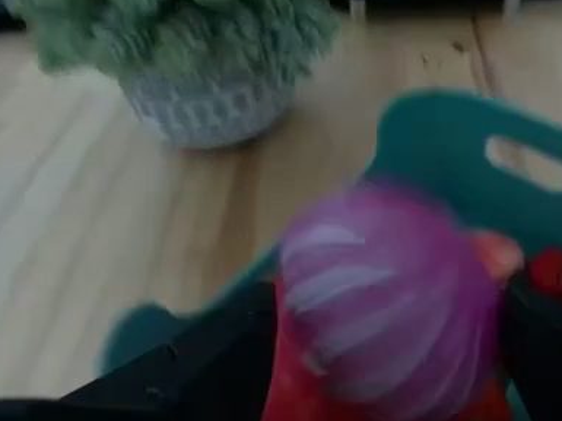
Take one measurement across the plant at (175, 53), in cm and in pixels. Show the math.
Actual size ≈ 12.0 cm
Opposite edges: (38, 53), (321, 53)
Apparent size = 321 - 38 = 283 px
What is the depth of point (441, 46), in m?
0.310
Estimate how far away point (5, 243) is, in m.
0.228
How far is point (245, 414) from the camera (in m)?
0.084
